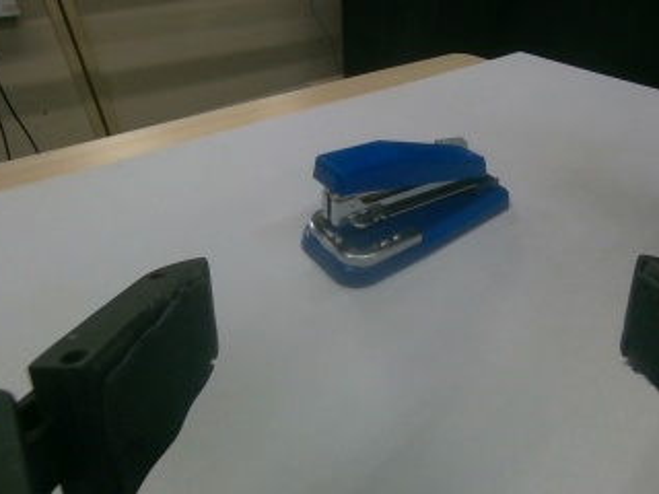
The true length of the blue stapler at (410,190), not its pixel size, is 11.2 cm.
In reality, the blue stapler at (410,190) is 6.8 cm wide.
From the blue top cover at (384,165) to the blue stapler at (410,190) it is 3.2 cm.
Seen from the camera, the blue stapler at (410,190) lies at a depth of 25.1 cm.
